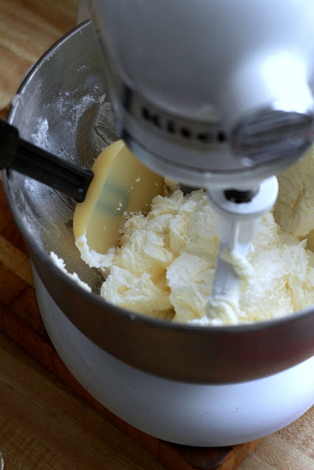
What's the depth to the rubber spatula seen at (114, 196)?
55.9 cm
